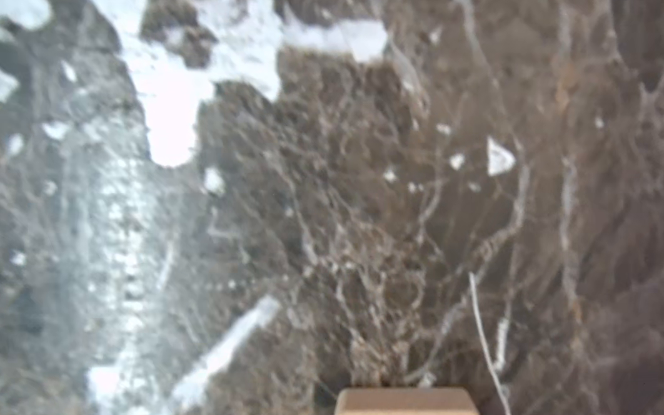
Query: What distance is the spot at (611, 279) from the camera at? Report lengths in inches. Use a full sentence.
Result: The depth of the spot at (611, 279) is 3.4 inches.
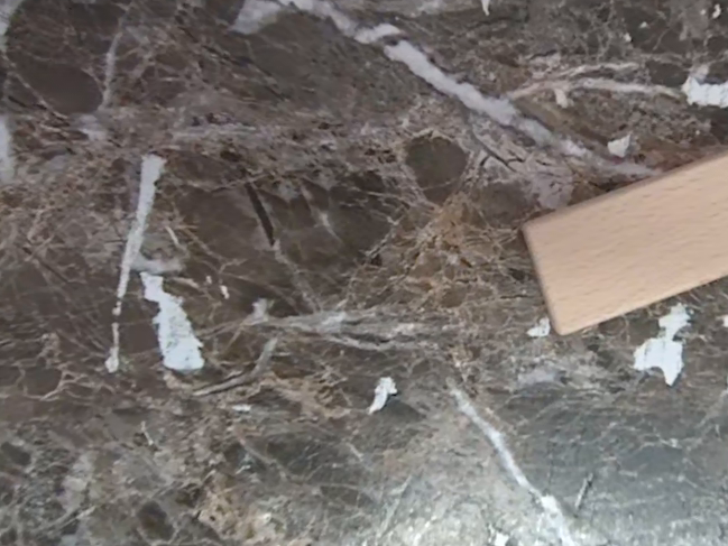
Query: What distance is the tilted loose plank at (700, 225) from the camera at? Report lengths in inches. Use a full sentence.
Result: The depth of the tilted loose plank at (700, 225) is 7.2 inches.
